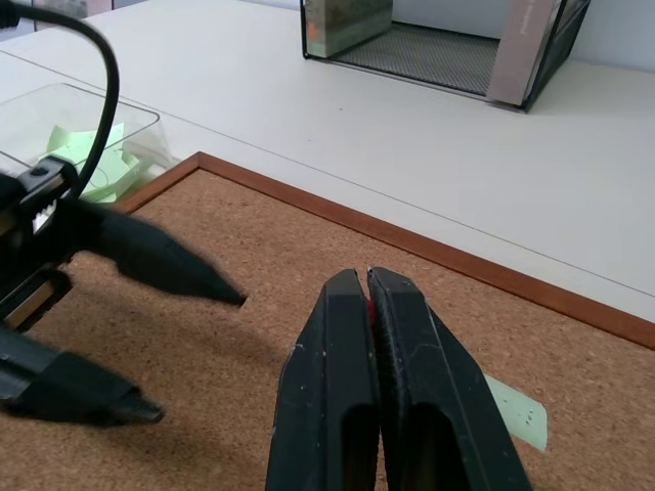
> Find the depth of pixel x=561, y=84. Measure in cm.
46.2
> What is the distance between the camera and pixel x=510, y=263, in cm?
26.6
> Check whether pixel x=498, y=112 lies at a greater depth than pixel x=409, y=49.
no
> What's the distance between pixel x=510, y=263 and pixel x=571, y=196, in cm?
10.0
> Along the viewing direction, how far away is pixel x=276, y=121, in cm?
41.9
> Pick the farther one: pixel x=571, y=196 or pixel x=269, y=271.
pixel x=571, y=196
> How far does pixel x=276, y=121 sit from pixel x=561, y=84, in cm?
33.3
